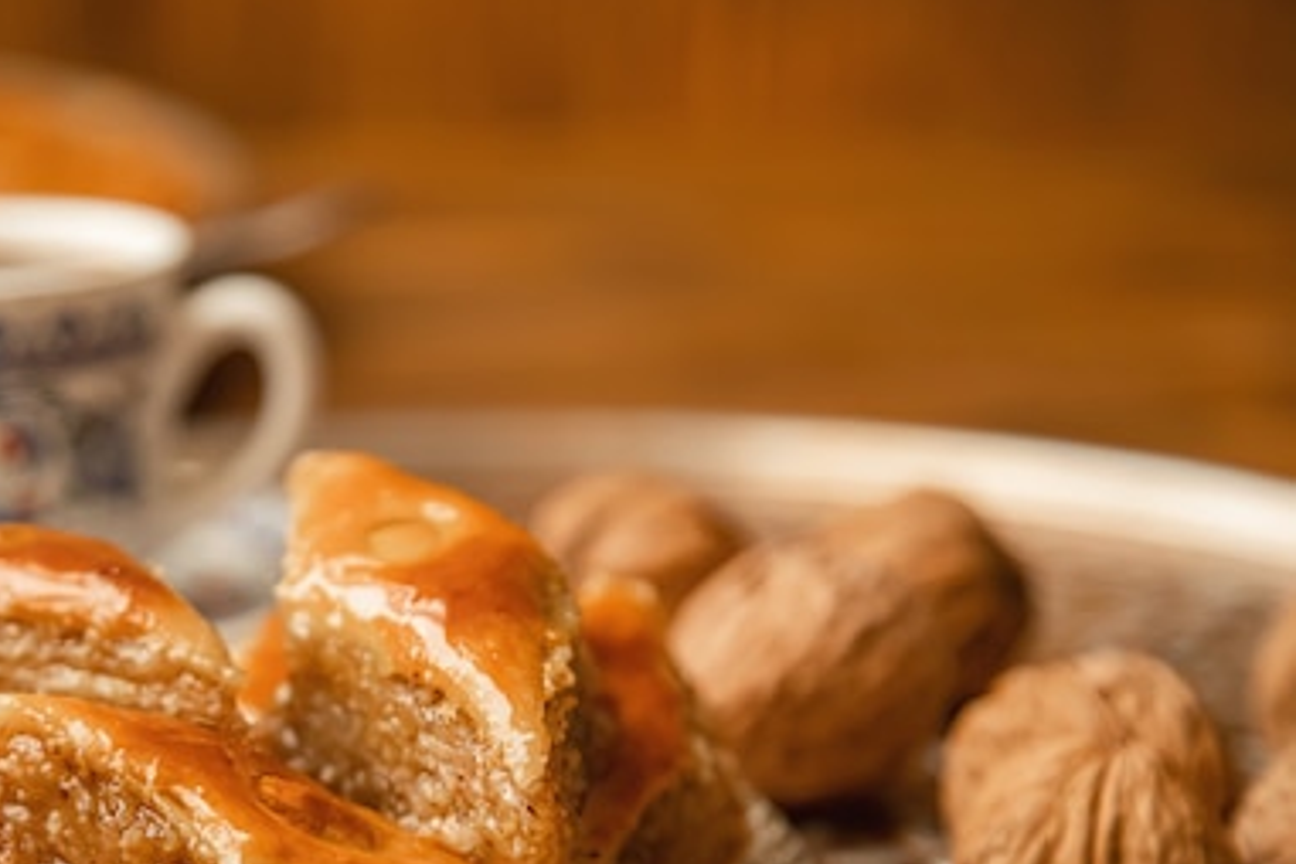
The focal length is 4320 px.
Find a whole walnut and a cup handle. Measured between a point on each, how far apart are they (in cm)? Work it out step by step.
Whole walnut: pixel (1093, 845), depth ≈ 47.3 cm
Cup handle: pixel (277, 409), depth ≈ 65.9 cm
Difference across the image ≈ 10.6 cm
Depth difference = 65.9 - 47.3 = 18.6 cm
Straight-line distance = sqrt(difference across the image^2 + depth difference^2) = sqrt(10.6^2 + 18.6^2) = 21.4 cm
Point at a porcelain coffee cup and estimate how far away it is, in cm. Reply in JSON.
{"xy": [18, 365], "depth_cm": 60.9}
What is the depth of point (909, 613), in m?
0.541
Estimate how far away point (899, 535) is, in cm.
56.2
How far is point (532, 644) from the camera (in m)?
0.448
